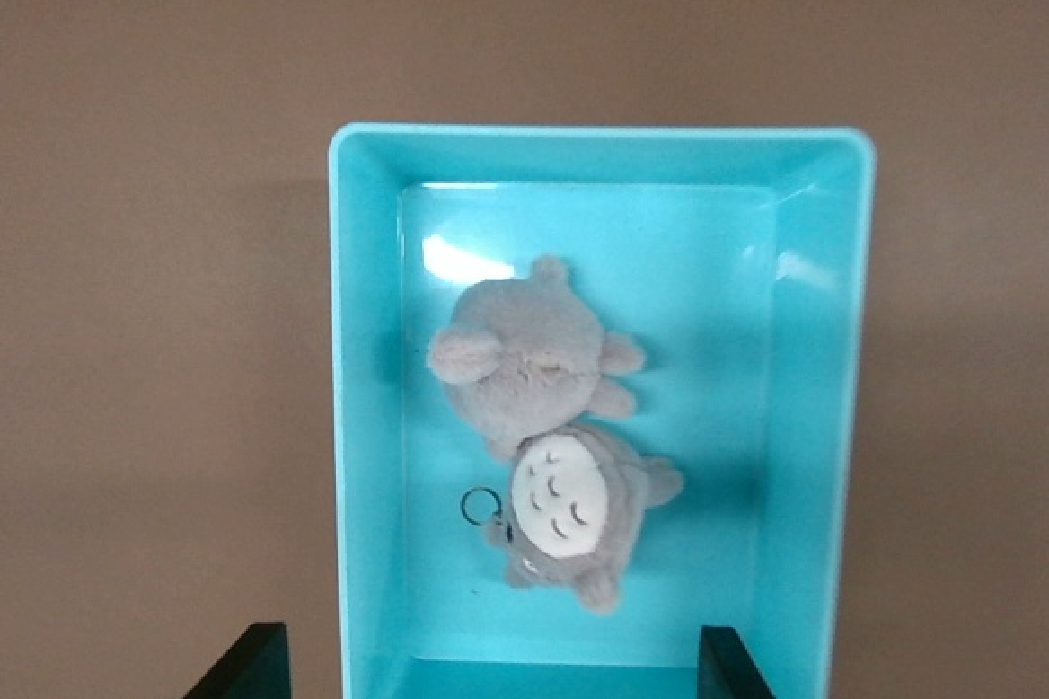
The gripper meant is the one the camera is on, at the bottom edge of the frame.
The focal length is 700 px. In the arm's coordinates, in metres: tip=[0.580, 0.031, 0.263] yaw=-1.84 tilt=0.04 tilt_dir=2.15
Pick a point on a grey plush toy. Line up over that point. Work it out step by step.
Grey plush toy: at (581, 489)
Where the gripper would land: (528, 473)
Gap right in the image ~ 0.028 m
Gap up in the image ~ -0.007 m
Image right, in the arm's axes = (cos(yaw), sin(yaw)) = (cos(-1.84), sin(-1.84)) = (-0.266, -0.964)
Image up, in the arm's axes = (-sin(yaw), cos(yaw)) = (0.964, -0.266)
Move = gap right * image right + gap up * image up = 0.028 * (-0.266, -0.964) + (-0.007) * (0.964, -0.266) = (-0.014, -0.025) m
Goal = tip + move = (0.580, 0.031) + (-0.014, -0.025) = (0.566, 0.006) m
Distance to move = sqrt((-0.014)**2 + (-0.025)**2) = 0.029 m
Already lined up (within 0.02 m)? 0.029 >= 0.02, so no
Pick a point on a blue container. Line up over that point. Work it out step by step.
Blue container: at (714, 243)
Where the gripper would land: (528, 473)
Gap right in the image ~ 0.110 m
Gap up in the image ~ 0.125 m
Image right, in the arm's axes = (cos(yaw), sin(yaw)) = (cos(-1.84), sin(-1.84)) = (-0.266, -0.964)
Image up, in the arm's axes = (-sin(yaw), cos(yaw)) = (0.964, -0.266)
Move = gap right * image right + gap up * image up = 0.110 * (-0.266, -0.964) + 0.125 * (0.964, -0.266) = (0.091, -0.139) m
Goal = tip + move = (0.580, 0.031) + (0.091, -0.139) = (0.671, -0.108) m
Distance to move = sqrt(0.091**2 + (-0.139)**2) = 0.166 m
Already lined up (within 0.02 m)? 0.166 >= 0.02, so no
